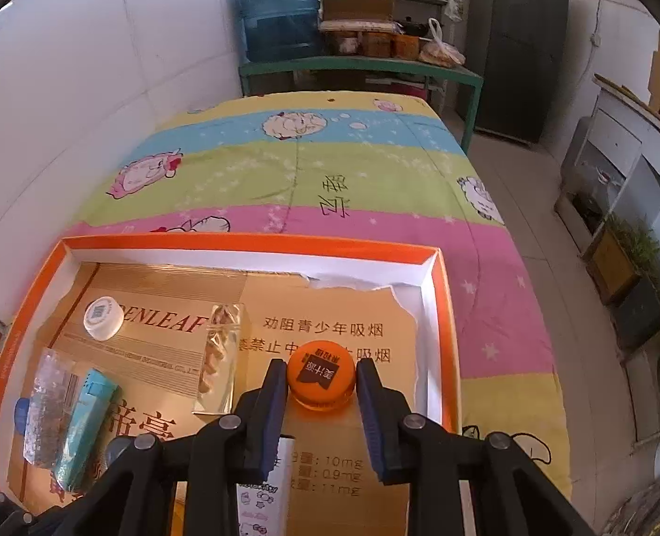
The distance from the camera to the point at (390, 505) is 9 cm.
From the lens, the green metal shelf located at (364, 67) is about 75 cm away.
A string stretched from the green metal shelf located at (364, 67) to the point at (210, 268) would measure 88 cm.
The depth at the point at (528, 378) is 13 cm.
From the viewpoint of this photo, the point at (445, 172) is 26 cm away.
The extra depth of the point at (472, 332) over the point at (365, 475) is 5 cm.
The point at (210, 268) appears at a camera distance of 18 cm.
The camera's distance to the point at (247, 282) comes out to 17 cm.
